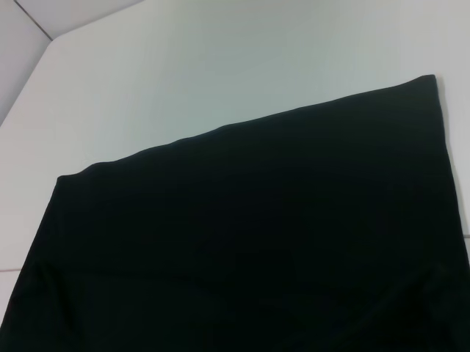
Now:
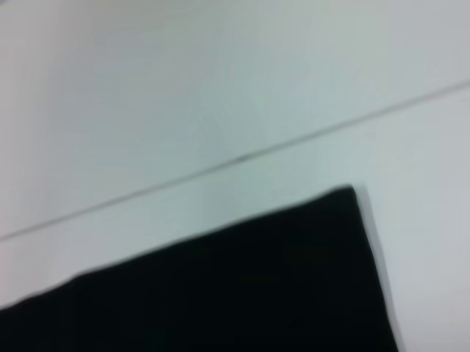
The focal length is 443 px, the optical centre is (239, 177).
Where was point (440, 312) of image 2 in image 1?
out of view
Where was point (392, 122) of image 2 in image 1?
out of view
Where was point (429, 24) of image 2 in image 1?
out of view
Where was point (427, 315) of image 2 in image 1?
out of view
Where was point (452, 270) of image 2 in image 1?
out of view
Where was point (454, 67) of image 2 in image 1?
out of view
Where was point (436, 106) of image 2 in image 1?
out of view
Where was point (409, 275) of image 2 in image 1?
out of view
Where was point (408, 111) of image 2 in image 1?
out of view
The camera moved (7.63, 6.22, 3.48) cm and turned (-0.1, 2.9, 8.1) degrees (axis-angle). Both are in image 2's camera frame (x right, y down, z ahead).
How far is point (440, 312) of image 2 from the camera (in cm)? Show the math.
In image 1: out of view, so can't triangulate
Depth ≈ 23.1 cm
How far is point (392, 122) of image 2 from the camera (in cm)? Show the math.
In image 1: out of view, so can't triangulate
Depth ≈ 30.0 cm
